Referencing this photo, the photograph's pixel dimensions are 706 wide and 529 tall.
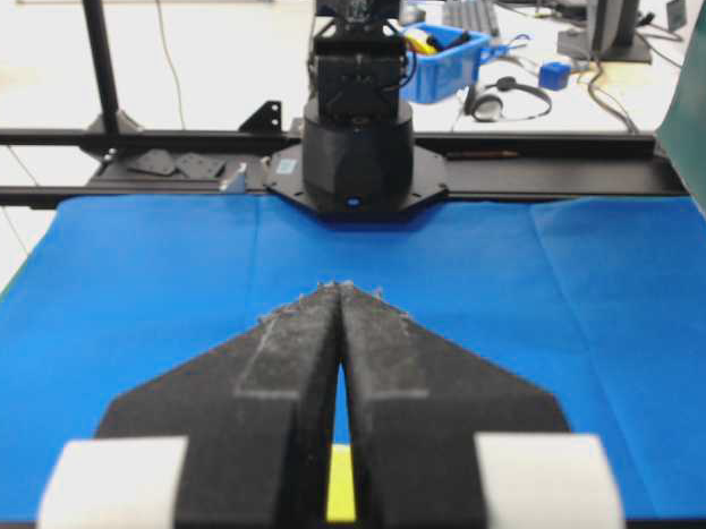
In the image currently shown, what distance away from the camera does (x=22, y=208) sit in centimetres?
85.0

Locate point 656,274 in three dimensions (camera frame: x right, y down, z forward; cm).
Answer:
(28.7, 1.0, 69.8)

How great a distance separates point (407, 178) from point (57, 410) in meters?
0.409

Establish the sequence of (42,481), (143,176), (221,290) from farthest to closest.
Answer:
(143,176) → (221,290) → (42,481)

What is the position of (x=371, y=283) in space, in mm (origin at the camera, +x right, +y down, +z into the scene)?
(17, 18, 682)

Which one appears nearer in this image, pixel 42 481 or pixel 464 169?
pixel 42 481

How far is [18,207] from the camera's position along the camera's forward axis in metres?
0.848

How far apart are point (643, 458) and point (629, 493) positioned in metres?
0.037

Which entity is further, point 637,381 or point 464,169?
point 464,169

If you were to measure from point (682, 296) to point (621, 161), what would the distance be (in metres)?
0.285

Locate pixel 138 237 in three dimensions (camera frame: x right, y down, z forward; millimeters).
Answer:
(-218, -28, 750)

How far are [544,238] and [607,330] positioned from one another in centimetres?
15.6

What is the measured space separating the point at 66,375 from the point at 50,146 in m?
0.502

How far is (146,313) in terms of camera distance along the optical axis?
63.5 cm

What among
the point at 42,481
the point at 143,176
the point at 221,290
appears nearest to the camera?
the point at 42,481

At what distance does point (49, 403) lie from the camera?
53.3cm

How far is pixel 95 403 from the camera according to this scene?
534 mm

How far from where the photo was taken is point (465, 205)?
32.30 inches

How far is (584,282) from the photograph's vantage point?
687 millimetres

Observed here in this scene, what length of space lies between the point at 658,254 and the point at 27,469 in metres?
0.592

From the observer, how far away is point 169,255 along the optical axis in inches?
28.34

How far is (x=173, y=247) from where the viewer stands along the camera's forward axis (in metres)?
0.733

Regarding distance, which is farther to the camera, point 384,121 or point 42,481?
point 384,121
